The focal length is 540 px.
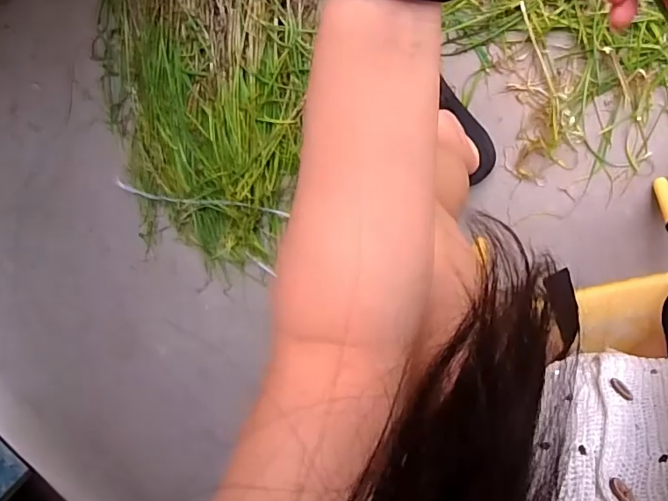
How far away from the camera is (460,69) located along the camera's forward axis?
712 millimetres

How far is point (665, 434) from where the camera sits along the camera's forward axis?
0.24 metres

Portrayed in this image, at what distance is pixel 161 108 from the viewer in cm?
95.3

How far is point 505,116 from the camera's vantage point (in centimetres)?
71.2

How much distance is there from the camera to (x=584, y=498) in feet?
0.67

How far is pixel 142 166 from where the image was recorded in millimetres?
1086
